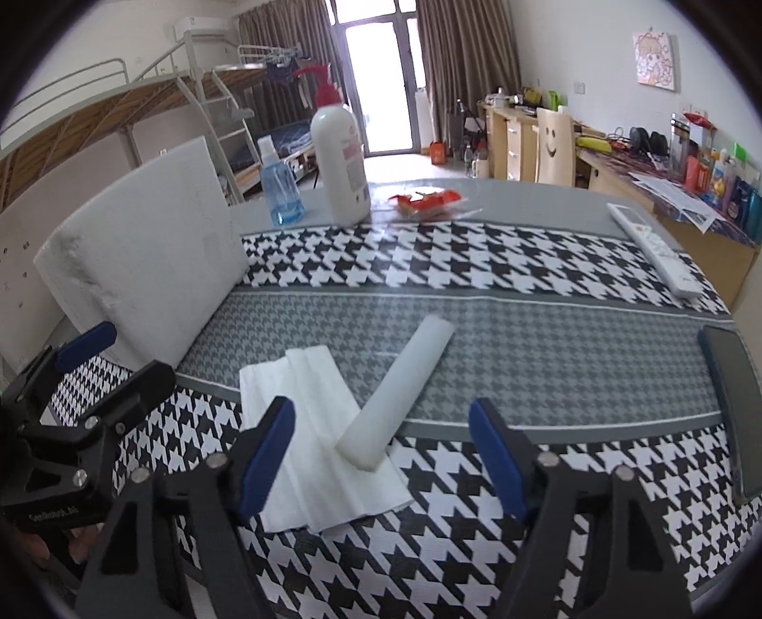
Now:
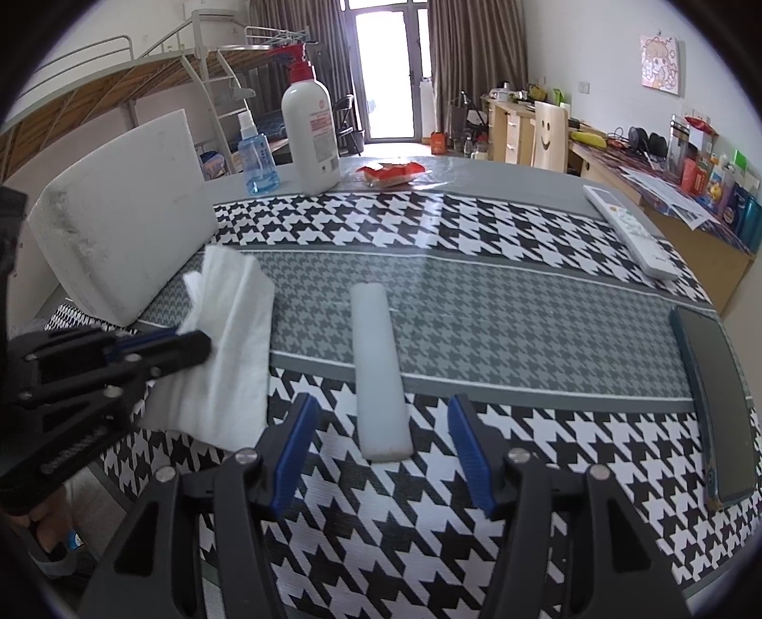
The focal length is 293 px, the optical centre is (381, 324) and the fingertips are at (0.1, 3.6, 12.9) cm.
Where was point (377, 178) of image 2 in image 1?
[416, 209]
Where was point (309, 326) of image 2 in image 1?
[370, 381]
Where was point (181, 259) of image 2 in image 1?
[214, 302]
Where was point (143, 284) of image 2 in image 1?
[178, 334]
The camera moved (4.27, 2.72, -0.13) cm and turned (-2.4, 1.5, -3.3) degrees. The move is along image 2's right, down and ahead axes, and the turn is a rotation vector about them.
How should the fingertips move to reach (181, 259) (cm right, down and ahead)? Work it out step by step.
In image 1: (214, 302)
Lens distortion: too large to triangulate
Estimated depth ≈ 25.1 cm
Right of the camera ≈ -21.2 cm
Down from the camera ≈ -6.9 cm
From the fingertips = (right, down, depth) - fingertips = (-21.2, -6.9, 25.1) - (0.1, 3.6, 12.9) = (-21.3, -10.5, 12.2) cm
Would closing now pinch that exact spot? no
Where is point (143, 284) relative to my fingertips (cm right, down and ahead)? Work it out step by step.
In image 1: (178, 334)
Lens distortion: too large to triangulate
Estimated depth ≈ 20.8 cm
Right of the camera ≈ -22.6 cm
Down from the camera ≈ -3.8 cm
From the fingertips = (right, down, depth) - fingertips = (-22.6, -3.8, 20.8) - (0.1, 3.6, 12.9) = (-22.7, -7.4, 7.9) cm
Would closing now pinch that exact spot? no
